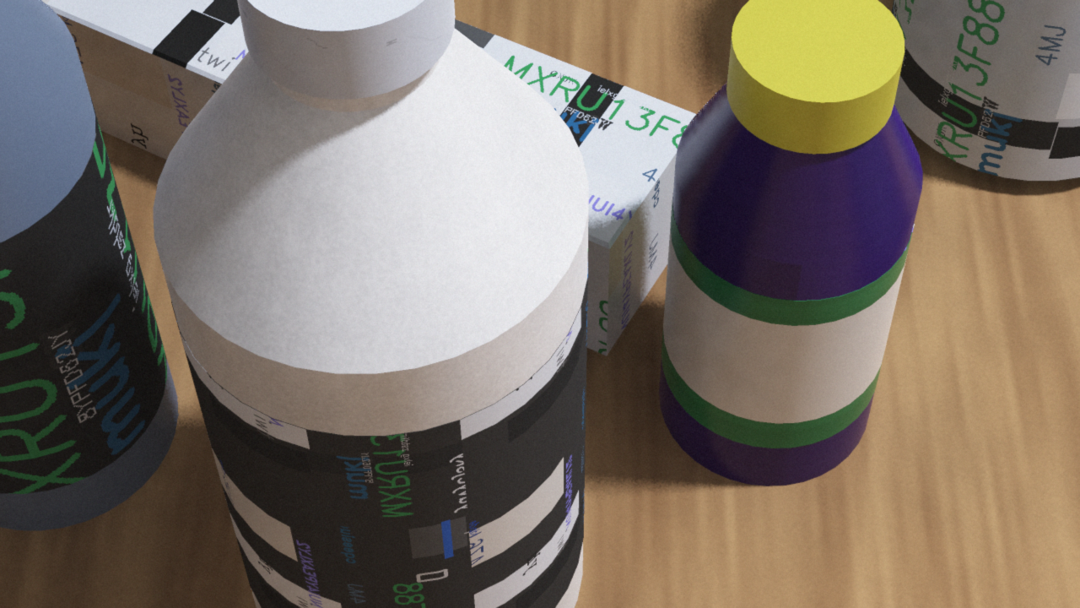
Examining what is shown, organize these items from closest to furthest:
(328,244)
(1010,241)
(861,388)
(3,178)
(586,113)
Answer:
(328,244) → (3,178) → (861,388) → (586,113) → (1010,241)

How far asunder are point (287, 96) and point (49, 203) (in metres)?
0.081

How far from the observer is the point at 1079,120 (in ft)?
1.391

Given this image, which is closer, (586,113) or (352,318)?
(352,318)

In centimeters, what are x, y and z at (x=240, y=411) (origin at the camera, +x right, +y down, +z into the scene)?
(-4.7, 1.7, 29.4)

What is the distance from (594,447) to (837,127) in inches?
4.37

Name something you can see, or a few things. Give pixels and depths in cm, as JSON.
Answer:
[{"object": "bottle", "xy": [788, 242], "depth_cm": 33.5}]

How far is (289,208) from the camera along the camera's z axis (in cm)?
26.7

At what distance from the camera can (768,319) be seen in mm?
351

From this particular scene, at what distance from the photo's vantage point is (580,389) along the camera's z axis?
1.051 feet

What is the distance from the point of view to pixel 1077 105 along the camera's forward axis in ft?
1.377

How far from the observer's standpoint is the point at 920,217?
442 millimetres

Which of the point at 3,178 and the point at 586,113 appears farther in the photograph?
the point at 586,113

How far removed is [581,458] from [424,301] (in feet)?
0.264

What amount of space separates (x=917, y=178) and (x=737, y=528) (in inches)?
3.49

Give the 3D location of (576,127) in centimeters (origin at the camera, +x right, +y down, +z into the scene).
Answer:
(0.8, -3.8, 40.6)

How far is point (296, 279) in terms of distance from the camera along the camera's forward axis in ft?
0.886

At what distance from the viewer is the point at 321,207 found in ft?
0.871
